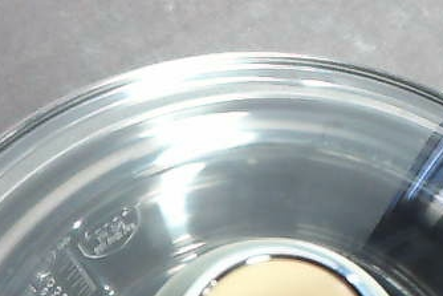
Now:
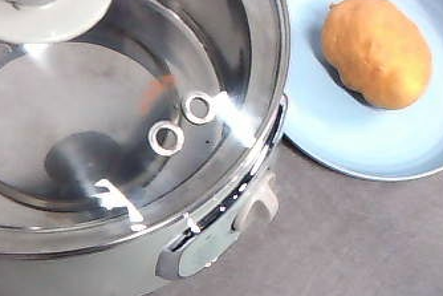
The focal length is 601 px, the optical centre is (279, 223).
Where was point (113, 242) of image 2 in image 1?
out of view
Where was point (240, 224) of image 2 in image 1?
out of view
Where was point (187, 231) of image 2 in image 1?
out of view
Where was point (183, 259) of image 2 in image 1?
out of view
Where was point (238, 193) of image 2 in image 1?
out of view
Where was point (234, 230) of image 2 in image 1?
out of view
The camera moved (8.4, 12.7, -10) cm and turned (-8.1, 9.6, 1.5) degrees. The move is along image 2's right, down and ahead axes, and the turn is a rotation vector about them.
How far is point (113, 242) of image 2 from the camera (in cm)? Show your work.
Match in image 1: out of view, so can't triangulate
Depth ≈ 27.2 cm
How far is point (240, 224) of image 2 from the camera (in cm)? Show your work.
Match in image 1: out of view, so can't triangulate
Depth ≈ 33.6 cm
